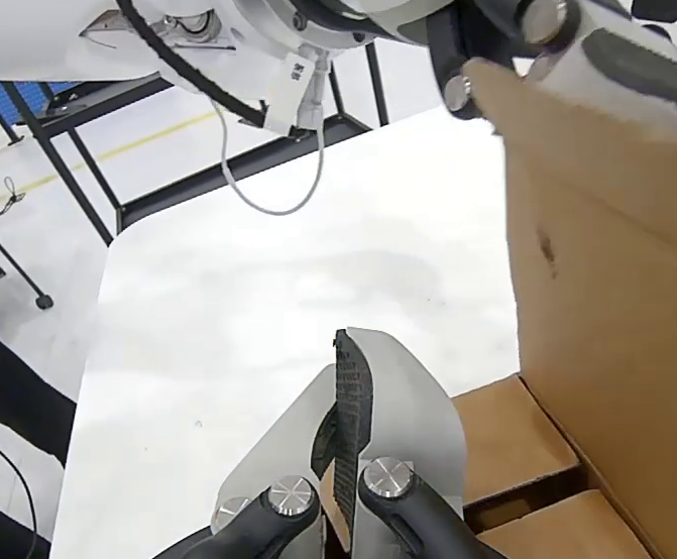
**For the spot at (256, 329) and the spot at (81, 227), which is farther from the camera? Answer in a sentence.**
Of the spot at (256, 329) and the spot at (81, 227), the one sitting further away is the spot at (81, 227).

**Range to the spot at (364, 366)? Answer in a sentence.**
In this image, the depth of the spot at (364, 366) is roughly 4.2 inches.

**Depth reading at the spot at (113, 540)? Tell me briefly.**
The spot at (113, 540) is at a depth of 9.3 inches.

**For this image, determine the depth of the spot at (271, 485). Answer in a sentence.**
The photo places the spot at (271, 485) at a depth of 3.3 inches.

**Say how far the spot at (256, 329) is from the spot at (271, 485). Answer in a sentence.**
The spot at (256, 329) and the spot at (271, 485) are 10.3 inches apart.

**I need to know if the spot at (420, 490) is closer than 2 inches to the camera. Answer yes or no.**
no

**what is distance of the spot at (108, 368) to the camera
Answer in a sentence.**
From the lens, the spot at (108, 368) is about 14.0 inches away.

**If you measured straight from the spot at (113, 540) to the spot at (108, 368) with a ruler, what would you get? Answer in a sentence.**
Taking depth into account, the spot at (113, 540) and the spot at (108, 368) are 5.8 inches apart.

